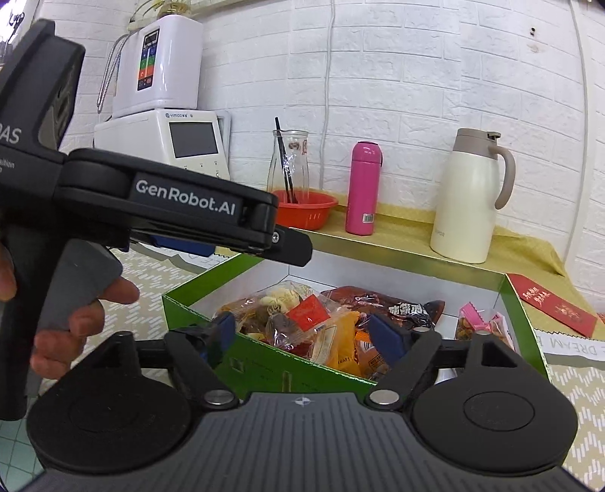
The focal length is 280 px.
Q1. closest to cam between point <193, 87> and point <455, 249>?
A1. Point <455, 249>.

Q2. Of the two, point <354, 368> and point <479, 137>, which one is farther back?
A2. Point <479, 137>.

Q3. Is point <141, 288> more than 10 inches from where the picture was taken? True or false?
A3. True.

Q4. Estimate the distance from the camera to point <249, 21>. No need to be exact.
A4. 25 inches.

